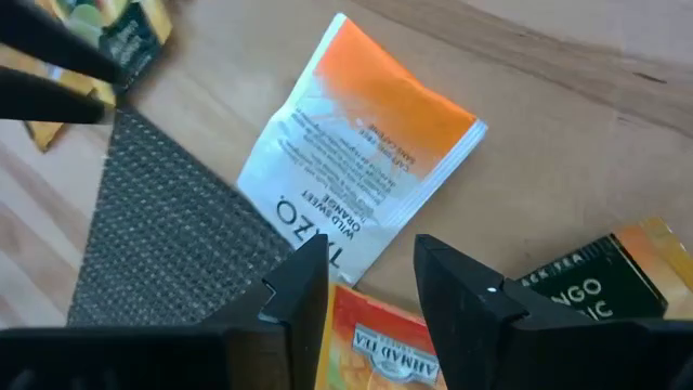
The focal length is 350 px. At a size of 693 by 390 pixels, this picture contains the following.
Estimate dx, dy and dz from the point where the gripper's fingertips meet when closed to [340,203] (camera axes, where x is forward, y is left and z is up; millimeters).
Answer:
(24, 12, 14)

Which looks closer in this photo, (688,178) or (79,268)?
(688,178)

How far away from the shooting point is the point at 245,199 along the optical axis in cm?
15.5

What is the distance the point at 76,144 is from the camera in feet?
0.666

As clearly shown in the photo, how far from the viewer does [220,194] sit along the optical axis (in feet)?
0.526

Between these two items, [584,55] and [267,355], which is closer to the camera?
[267,355]

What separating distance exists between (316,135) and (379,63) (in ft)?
0.114

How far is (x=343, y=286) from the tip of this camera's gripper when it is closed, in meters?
0.036

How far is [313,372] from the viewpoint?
0.083m

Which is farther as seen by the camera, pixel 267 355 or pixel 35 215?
pixel 35 215

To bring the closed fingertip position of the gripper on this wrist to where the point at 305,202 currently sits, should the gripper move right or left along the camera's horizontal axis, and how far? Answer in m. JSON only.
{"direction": "left", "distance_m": 0.026}

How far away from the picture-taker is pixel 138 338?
33mm

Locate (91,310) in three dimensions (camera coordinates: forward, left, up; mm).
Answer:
(227, 164, -77)

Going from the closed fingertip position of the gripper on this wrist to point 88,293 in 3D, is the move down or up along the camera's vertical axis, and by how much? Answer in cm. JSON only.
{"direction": "down", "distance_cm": 4.7}

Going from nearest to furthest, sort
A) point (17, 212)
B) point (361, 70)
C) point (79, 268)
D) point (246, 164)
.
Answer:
1. point (361, 70)
2. point (246, 164)
3. point (79, 268)
4. point (17, 212)

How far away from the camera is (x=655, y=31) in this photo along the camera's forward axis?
0.290 ft

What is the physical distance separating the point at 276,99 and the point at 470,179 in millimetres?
79

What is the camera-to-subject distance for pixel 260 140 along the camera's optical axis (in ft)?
0.476

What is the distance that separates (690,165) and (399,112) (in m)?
0.079

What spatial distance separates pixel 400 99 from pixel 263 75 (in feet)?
0.188

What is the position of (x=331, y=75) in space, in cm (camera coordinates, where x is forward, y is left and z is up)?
(12.7, 0.4, 4.2)

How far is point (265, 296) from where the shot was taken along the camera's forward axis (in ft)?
0.218

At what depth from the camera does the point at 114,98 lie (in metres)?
0.177

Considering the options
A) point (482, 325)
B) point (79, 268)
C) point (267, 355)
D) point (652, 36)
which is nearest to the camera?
point (267, 355)

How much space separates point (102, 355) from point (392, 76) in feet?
0.355

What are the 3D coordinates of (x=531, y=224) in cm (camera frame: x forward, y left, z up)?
(10.8, -5.8, -1.0)

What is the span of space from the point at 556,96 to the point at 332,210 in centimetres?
8.1
